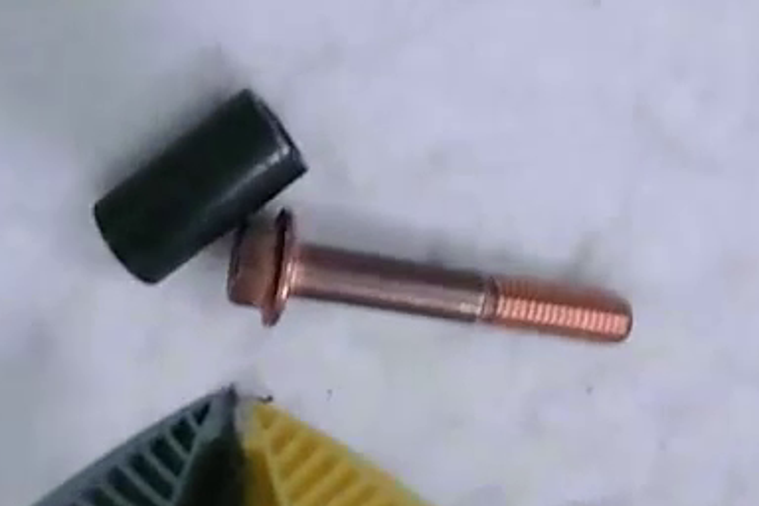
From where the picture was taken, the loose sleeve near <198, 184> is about 133 mm away.
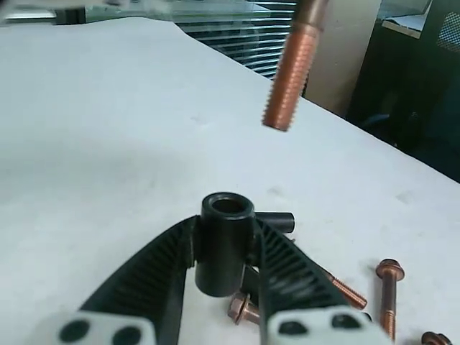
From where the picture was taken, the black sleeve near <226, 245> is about 112 mm away.
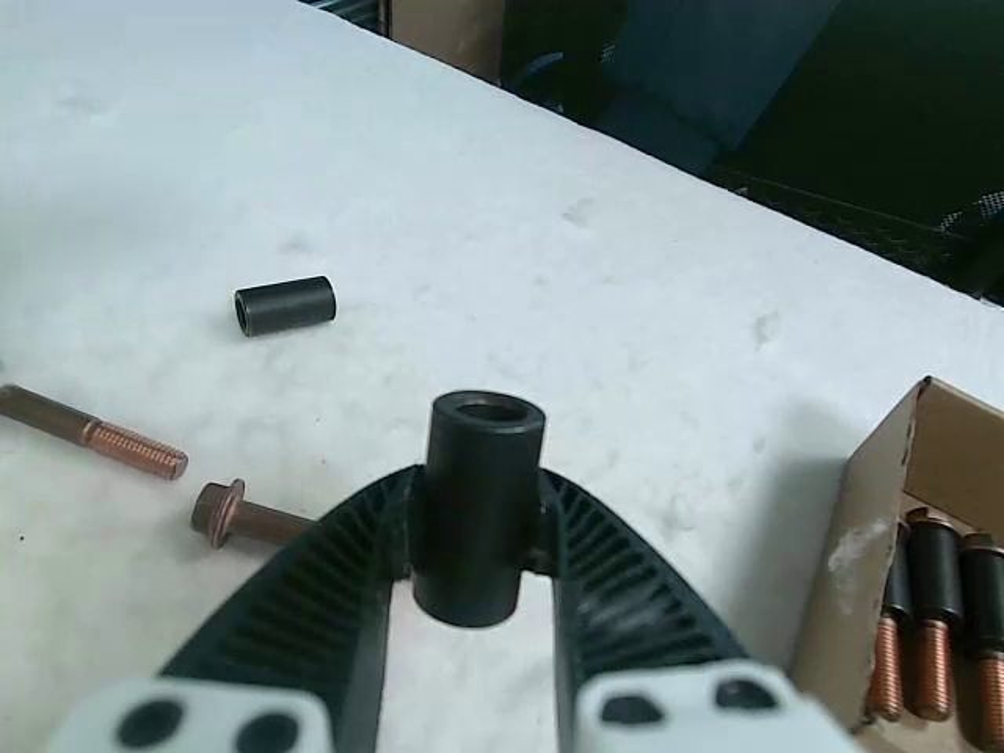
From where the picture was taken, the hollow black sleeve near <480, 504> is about 121 mm away.
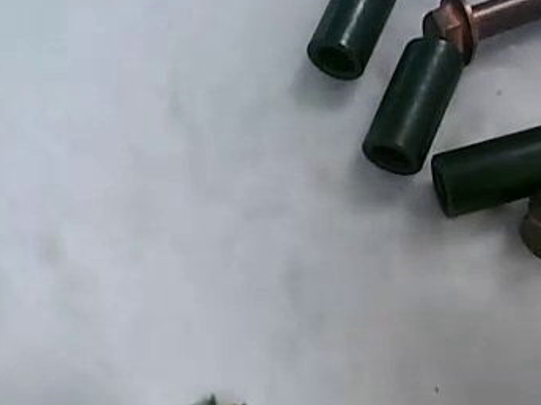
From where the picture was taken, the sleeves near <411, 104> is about 179 mm away.
